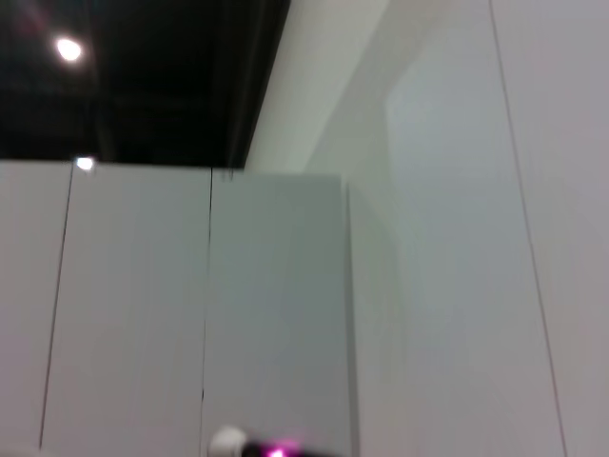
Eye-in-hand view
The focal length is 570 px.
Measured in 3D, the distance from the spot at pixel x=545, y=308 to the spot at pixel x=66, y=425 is 102 cm.
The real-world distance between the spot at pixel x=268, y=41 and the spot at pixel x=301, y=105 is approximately 59 cm.
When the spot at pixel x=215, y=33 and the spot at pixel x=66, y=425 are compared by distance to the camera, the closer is the spot at pixel x=66, y=425.
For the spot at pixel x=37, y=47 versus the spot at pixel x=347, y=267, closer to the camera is the spot at pixel x=347, y=267.
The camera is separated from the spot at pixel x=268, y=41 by 236 cm.
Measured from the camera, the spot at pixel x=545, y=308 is 67 cm away.
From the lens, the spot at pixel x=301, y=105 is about 192 cm away.
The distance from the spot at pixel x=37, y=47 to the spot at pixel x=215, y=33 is 98 cm.
